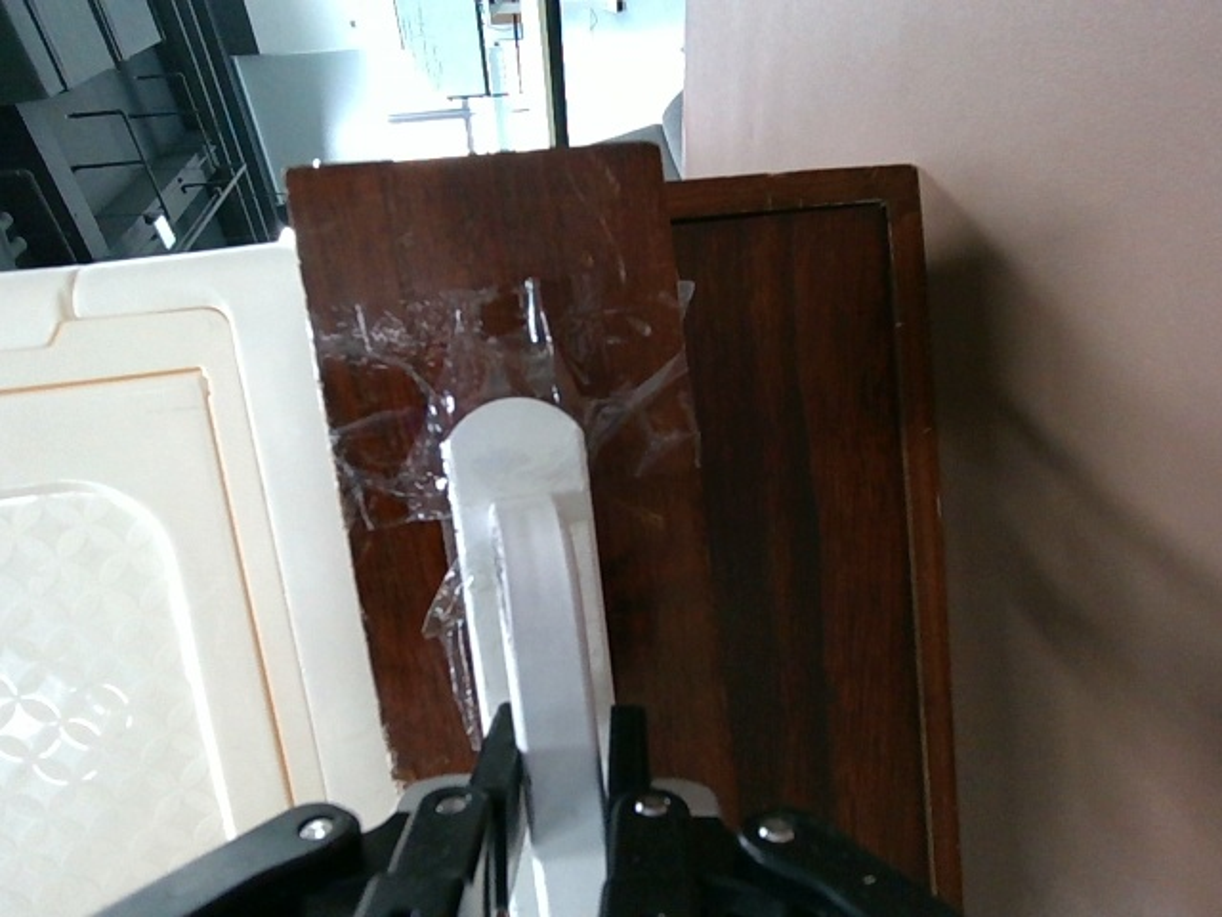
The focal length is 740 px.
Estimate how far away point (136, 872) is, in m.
0.26
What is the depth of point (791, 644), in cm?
28.7
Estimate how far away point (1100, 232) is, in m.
0.19
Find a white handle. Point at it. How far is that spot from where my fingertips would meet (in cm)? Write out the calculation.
Where the fingertips would meet: pixel (561, 706), depth ≈ 16.3 cm
White handle: pixel (537, 610), depth ≈ 13.8 cm
Ahead = object depth - fingertip depth = 13.8 - 16.3 = -2.5 cm
Right of the fingertips ≈ -0.3 cm
Down from the fingertips ≈ -2.6 cm
Distance = √(ahead² + right² + down²) = √((-2.5)² + (-0.3)² + (-2.6)²) = 3.6 cm
